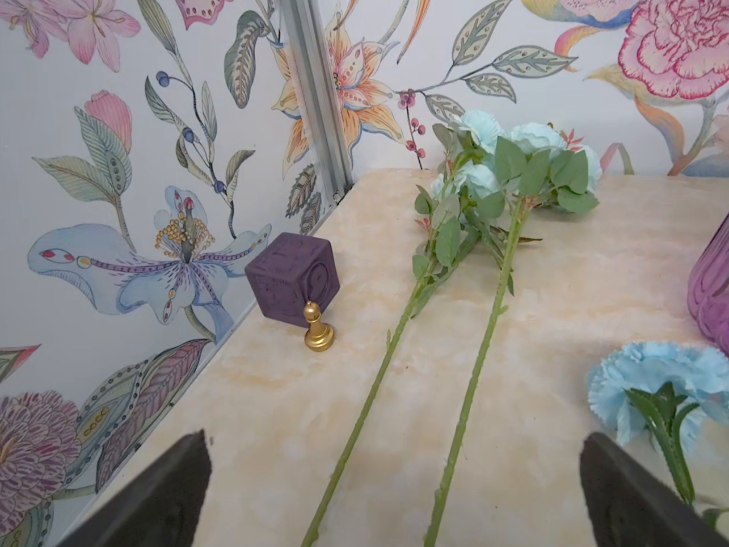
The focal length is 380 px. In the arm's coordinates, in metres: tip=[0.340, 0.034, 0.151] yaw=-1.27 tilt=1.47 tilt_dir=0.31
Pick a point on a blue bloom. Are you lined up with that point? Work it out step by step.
Blue bloom: at (648, 364)
Going straight down, the gripper lands: below the picture
Offset right in the picture ≈ 0.126 m
Offset up in the picture ≈ 0.086 m
Picture right, in the arm's axes = (cos(yaw), sin(yaw)) = (cos(-1.27), sin(-1.27)) = (0.296, -0.955)
Picture up, in the arm's axes = (-sin(yaw), cos(yaw)) = (0.955, 0.296)
Move = offset right * picture right + offset up * picture up = 0.126 * (0.296, -0.955) + 0.086 * (0.955, 0.296) = (0.119, -0.095) m
New position = tip + move = (0.340, 0.034) + (0.119, -0.095) = (0.459, -0.061) m
Distance to move = sqrt(0.119^2 + (-0.095)^2) = 0.152 m
Lined up (within 0.02 m)? 0.152 >= 0.02, so no
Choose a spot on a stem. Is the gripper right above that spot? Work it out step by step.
Stem: at (519, 213)
Going straight down, the gripper lands: below the picture
Offset right in the picture ≈ 0.104 m
Offset up in the picture ≈ 0.253 m
Picture right, in the arm's axes = (cos(yaw), sin(yaw)) = (cos(-1.27), sin(-1.27)) = (0.296, -0.955)
Picture up, in the arm's axes = (-sin(yaw), cos(yaw)) = (0.955, 0.296)
Move = offset right * picture right + offset up * picture up = 0.104 * (0.296, -0.955) + 0.253 * (0.955, 0.296) = (0.272, -0.024) m
New position = tip + move = (0.340, 0.034) + (0.272, -0.024) = (0.612, 0.010) m
Distance to move = sqrt(0.272^2 + (-0.024)^2) = 0.273 m
Lined up (within 0.02 m)? 0.273 >= 0.02, so no
